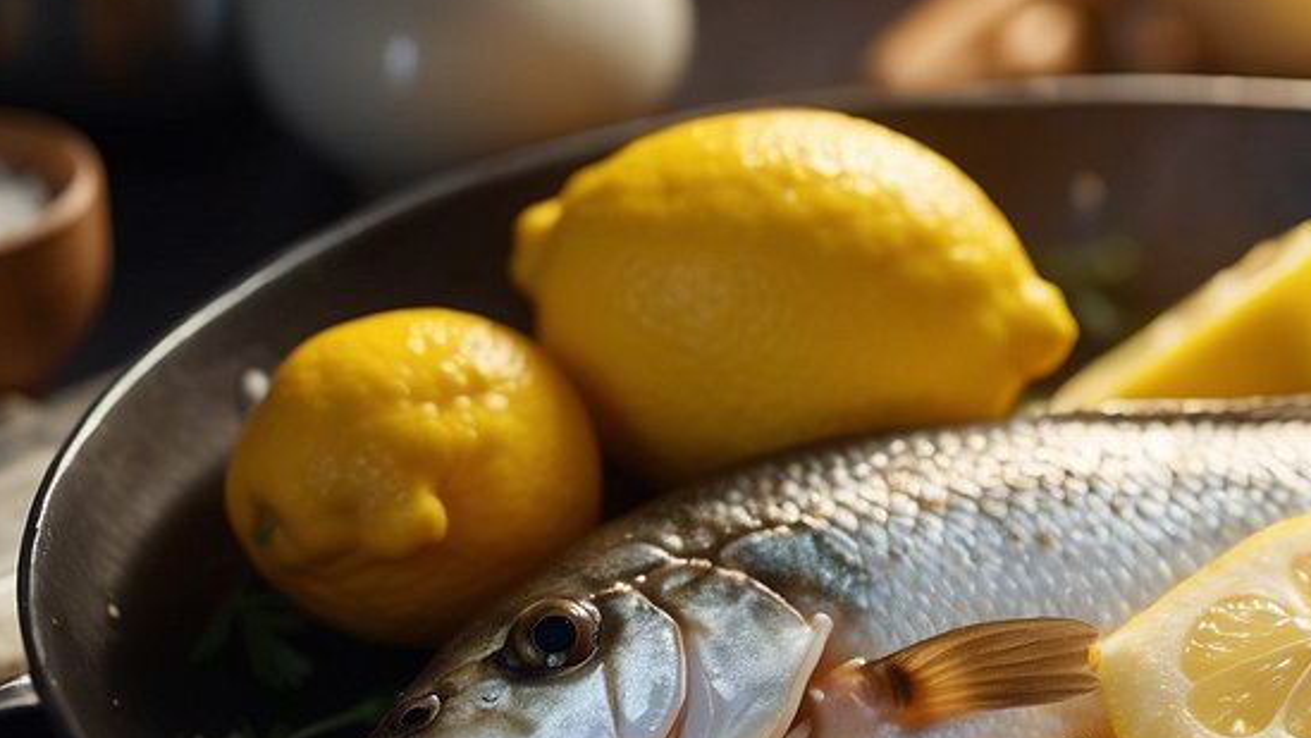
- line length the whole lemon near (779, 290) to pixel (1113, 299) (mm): 121
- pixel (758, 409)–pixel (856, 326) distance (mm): 25
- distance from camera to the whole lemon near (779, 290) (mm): 736
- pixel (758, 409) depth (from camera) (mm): 743
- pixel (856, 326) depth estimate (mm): 739
